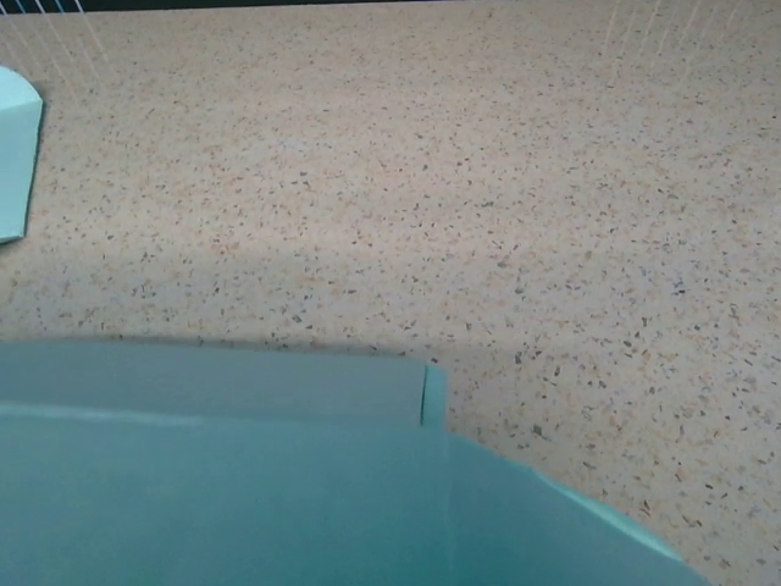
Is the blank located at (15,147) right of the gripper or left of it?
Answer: Left.
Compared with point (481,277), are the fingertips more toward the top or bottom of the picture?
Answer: Bottom.
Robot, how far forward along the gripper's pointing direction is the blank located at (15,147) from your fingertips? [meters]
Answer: 0.247 m.
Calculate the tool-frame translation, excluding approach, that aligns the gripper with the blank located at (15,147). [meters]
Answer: Left 0.246 m / up 0.025 m.
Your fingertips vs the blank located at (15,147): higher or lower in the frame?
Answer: Lower.
